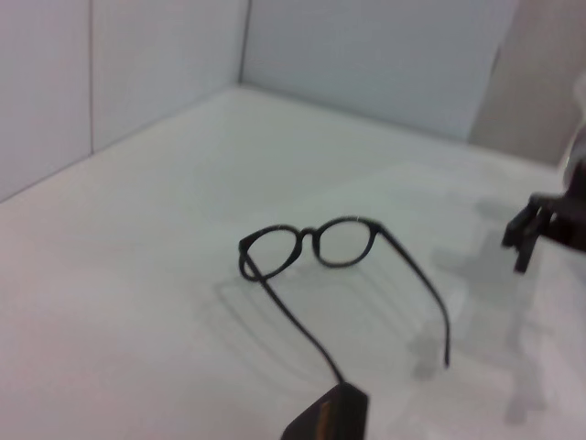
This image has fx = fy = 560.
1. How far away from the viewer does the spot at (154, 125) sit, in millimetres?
Approximately 758 millimetres.
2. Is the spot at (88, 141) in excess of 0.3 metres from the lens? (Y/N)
Y
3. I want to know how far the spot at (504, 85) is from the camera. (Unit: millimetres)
It's 846 millimetres away.
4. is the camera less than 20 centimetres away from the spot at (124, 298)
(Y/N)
N
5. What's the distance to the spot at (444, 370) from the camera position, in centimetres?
It's 43.8 centimetres away.
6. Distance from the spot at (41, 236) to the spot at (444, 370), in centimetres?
I get 36.5 centimetres.
